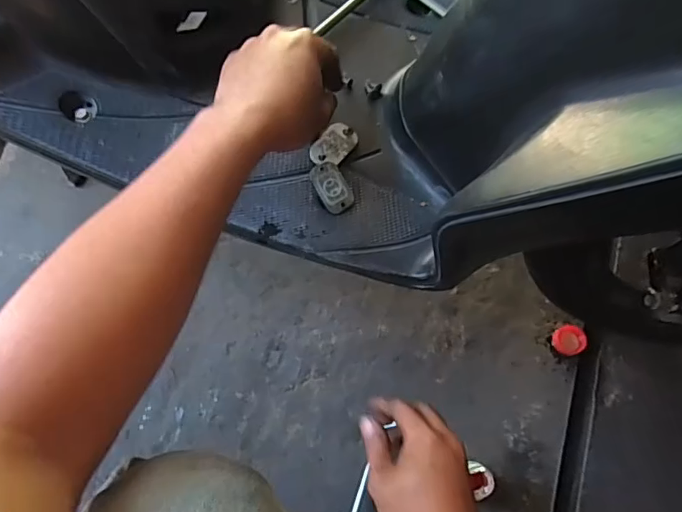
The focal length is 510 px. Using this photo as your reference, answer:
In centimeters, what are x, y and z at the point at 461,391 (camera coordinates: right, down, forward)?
(15.7, 17.8, 67.6)

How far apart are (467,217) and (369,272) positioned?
0.15 m

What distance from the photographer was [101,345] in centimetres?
23.6

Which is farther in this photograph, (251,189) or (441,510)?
(251,189)

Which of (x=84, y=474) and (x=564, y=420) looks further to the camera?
(x=564, y=420)

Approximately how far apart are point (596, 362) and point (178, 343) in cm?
55.7

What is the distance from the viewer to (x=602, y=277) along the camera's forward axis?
23.27 inches

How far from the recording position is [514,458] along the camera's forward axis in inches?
25.28

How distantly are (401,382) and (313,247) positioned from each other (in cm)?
28.6

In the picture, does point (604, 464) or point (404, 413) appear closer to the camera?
point (404, 413)

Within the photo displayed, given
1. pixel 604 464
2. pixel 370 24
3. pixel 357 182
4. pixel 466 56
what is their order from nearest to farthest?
pixel 466 56
pixel 357 182
pixel 370 24
pixel 604 464

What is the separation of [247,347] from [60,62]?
0.40 meters

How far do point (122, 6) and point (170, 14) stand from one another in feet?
0.13

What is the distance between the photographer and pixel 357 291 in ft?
2.37

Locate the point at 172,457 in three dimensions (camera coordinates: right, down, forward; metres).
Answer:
(-0.092, 0.110, 0.270)

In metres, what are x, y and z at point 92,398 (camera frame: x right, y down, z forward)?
(-0.116, 0.066, 0.231)

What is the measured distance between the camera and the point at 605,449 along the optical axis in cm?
65.2

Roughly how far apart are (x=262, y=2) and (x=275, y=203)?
209mm

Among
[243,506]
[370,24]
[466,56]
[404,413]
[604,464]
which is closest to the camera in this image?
[243,506]

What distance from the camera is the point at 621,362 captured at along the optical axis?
697 millimetres

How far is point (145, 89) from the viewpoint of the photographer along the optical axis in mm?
471

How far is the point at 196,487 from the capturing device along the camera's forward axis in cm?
23.6

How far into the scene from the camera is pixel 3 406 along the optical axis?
7.83 inches
